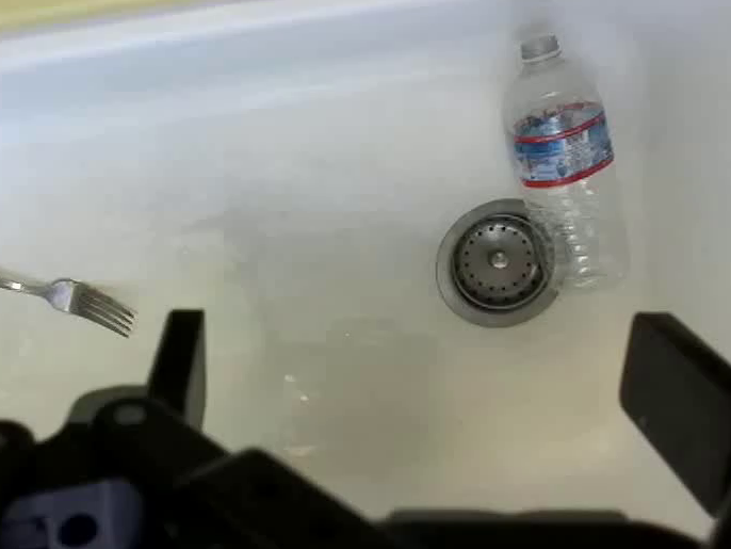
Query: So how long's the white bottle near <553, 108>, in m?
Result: 0.205 metres
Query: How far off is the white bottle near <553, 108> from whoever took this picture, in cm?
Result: 57.1 centimetres
